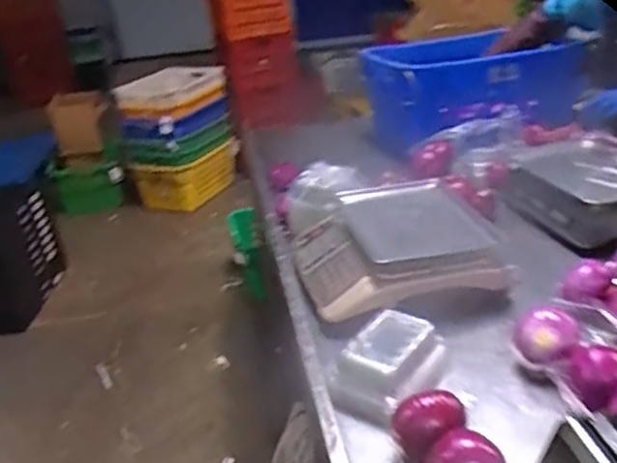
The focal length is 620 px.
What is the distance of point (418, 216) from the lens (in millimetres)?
1142

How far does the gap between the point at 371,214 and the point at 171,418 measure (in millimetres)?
1183

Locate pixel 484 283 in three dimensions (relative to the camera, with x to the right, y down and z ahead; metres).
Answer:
(0.306, 0.090, 1.075)

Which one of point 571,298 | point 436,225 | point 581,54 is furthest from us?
point 581,54

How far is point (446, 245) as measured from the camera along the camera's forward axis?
1078 mm

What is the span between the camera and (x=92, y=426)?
6.569ft

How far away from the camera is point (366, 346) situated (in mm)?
900

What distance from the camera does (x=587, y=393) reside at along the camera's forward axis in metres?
0.816

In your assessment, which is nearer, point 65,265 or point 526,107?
point 526,107

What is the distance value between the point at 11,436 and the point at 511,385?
1655 mm

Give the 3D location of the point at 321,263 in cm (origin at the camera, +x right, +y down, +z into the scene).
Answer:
(2.4, 6.1, 116.6)

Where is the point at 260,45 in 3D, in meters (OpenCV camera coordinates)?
(-0.213, -0.822, 2.734)

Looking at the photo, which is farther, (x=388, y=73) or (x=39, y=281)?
(x=39, y=281)

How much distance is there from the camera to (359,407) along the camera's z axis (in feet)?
2.768

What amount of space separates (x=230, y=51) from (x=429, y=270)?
198.6cm

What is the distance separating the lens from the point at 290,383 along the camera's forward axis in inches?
81.15

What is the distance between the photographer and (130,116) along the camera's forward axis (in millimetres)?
2822

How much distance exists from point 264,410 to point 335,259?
993 mm

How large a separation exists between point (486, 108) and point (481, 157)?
13.2 centimetres

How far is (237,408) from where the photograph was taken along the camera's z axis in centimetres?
202.6

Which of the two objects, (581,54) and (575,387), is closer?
(575,387)

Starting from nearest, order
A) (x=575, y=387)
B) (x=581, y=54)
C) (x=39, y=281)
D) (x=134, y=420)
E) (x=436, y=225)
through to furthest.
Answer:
(x=575, y=387), (x=436, y=225), (x=581, y=54), (x=134, y=420), (x=39, y=281)

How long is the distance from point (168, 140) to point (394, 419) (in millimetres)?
2298
